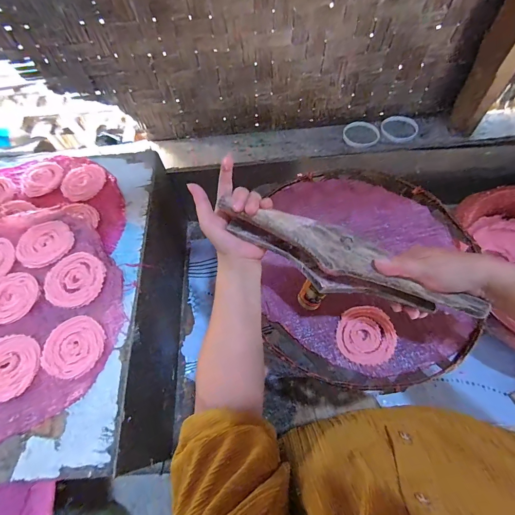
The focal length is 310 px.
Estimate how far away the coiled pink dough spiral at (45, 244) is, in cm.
49.1
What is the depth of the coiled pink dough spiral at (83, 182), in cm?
56.0
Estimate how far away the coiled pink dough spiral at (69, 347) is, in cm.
41.7
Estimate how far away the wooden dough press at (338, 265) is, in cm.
35.8
